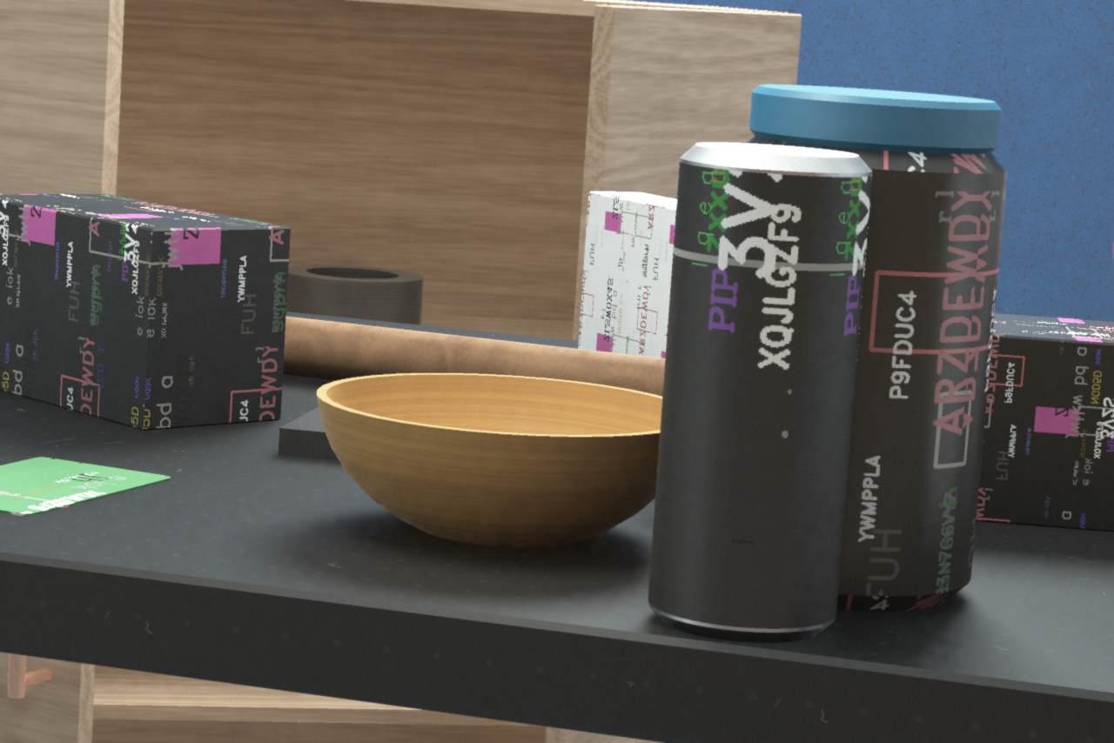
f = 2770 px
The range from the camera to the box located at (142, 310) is 103.0cm.
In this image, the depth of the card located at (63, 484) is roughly 91.7cm.
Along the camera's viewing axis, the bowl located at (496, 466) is 83.1cm out.
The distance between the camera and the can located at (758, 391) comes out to 74.7cm.
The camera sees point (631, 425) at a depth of 92.8cm.
